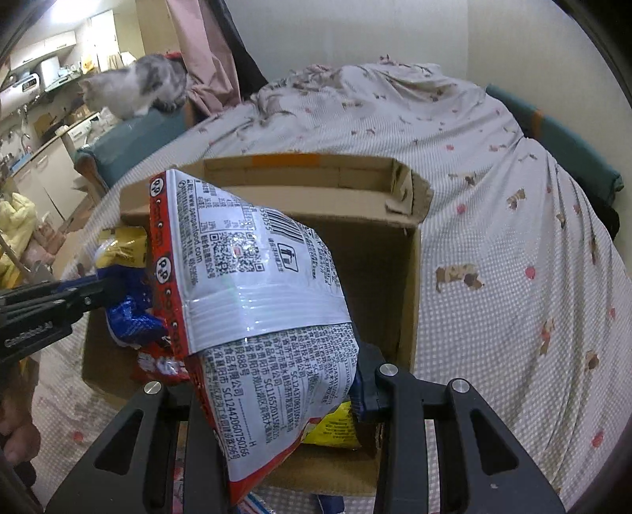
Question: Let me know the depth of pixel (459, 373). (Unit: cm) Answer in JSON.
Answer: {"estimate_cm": 19.6}

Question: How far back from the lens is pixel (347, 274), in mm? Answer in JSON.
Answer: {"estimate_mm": 243}

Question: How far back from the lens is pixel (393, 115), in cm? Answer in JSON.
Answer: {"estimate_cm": 62.2}

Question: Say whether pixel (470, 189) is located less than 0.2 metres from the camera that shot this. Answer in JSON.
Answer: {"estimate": false}

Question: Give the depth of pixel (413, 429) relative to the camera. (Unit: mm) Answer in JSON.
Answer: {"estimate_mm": 48}

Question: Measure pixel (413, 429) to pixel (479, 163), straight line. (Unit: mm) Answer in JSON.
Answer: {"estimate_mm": 568}

